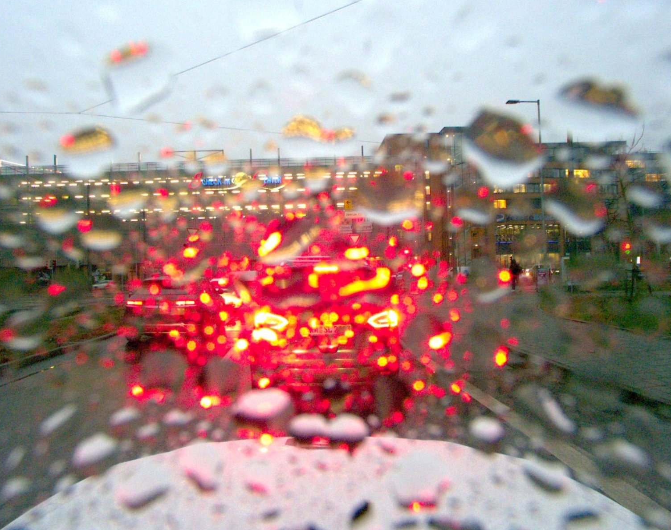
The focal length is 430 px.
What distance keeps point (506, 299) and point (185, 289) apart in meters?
13.1

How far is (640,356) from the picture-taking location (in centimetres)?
698

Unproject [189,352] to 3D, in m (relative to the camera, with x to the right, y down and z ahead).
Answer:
(-3.41, 2.00, 9.76)

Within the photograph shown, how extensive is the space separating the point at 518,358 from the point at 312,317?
190 inches

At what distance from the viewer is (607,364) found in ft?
22.0

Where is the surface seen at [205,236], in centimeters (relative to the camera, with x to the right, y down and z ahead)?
(-798, -173, 2576)

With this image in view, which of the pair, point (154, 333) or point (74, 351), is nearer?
point (74, 351)

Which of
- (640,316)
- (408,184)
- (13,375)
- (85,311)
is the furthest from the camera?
(408,184)

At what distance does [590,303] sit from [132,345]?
1462 cm

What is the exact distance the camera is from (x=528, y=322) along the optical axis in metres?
11.2

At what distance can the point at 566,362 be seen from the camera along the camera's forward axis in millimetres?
7006

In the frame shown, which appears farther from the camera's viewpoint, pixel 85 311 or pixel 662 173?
pixel 85 311

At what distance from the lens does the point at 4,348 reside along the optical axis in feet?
27.3

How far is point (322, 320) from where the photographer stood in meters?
4.81

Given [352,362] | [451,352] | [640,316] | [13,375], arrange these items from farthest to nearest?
[640,316], [451,352], [13,375], [352,362]

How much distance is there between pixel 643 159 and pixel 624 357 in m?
11.1

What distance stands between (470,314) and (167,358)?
9031 millimetres

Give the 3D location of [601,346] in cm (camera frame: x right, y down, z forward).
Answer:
(468, 143, 788)

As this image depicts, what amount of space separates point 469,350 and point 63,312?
693 inches

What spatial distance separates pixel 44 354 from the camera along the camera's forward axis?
25.9 feet

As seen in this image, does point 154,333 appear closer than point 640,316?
Yes

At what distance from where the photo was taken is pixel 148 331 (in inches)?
379

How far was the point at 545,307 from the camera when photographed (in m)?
14.6
